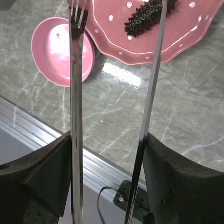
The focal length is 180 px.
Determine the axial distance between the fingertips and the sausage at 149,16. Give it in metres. 0.160 metres.
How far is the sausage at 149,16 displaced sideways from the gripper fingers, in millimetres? Right 47 millimetres.
